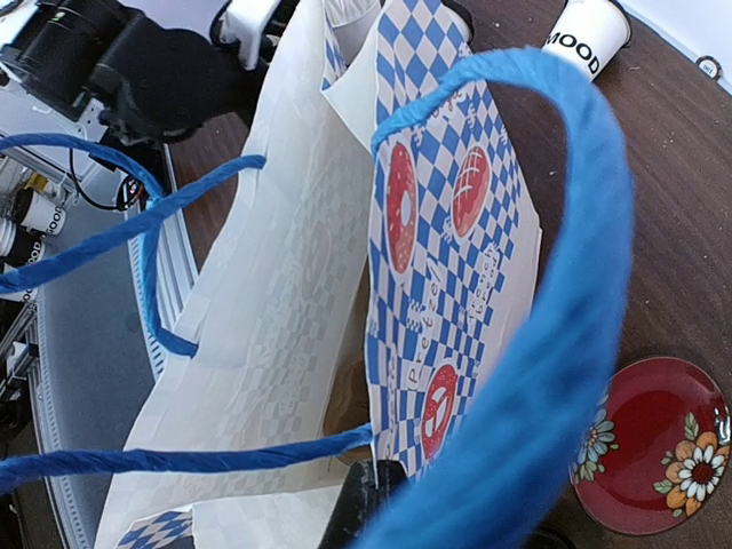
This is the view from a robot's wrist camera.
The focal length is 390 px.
* **the surface at [173, 287] z-depth:** 489 mm
* **measured depth of the surface at [66, 157]:** 654 mm
* **z offset the surface at [691, 286] from the surface at [375, 482]:** 198 mm
